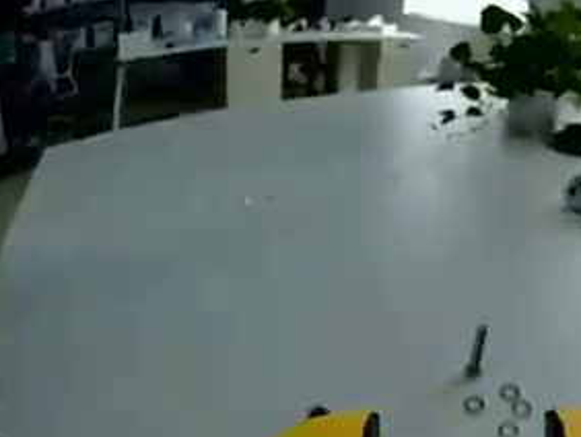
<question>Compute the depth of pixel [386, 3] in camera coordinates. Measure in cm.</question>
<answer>About 441.1 cm</answer>
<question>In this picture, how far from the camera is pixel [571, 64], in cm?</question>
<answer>About 80.9 cm</answer>
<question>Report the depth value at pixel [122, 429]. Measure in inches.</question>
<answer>About 13.6 in</answer>
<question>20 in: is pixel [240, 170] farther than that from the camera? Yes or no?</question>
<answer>Yes</answer>
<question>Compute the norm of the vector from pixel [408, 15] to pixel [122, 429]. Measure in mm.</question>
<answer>About 4452 mm</answer>
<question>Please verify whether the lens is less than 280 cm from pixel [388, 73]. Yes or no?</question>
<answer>No</answer>
